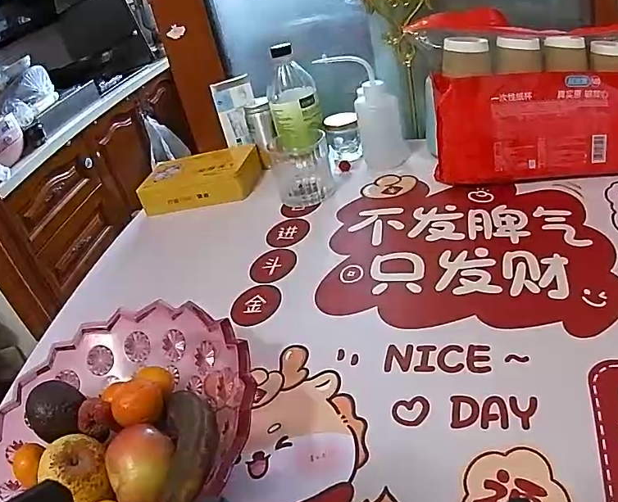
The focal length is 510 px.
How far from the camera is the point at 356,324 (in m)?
0.479

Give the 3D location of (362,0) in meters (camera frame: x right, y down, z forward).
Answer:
(0.072, -0.414, 0.741)

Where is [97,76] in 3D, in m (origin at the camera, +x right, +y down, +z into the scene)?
(-0.922, -0.806, 1.976)

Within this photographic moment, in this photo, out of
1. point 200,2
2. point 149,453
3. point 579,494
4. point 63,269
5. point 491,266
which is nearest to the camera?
point 579,494

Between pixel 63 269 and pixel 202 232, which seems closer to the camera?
pixel 202 232

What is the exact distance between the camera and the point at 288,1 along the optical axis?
76.9cm

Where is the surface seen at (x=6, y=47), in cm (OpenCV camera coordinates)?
(-134.9, -100.2, 183.5)

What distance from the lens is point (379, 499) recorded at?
0.324 m

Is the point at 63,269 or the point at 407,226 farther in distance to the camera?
the point at 63,269

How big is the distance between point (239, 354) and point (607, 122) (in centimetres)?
55.5

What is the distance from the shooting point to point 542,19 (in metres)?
0.670

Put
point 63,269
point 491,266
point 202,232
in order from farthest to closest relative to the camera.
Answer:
point 63,269, point 202,232, point 491,266

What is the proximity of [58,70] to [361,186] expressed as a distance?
1948 mm

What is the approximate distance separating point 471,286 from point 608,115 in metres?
0.335

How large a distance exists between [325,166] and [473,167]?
19.8cm

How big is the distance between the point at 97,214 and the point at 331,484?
1.638 metres

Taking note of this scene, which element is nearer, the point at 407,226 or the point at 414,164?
the point at 407,226

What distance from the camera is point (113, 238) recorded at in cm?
180.5

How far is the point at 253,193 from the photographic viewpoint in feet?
2.517

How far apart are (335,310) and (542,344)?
205 millimetres

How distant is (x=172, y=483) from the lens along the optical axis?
31.2 centimetres

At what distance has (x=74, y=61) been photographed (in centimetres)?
221.8

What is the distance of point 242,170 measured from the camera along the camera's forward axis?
0.755 metres
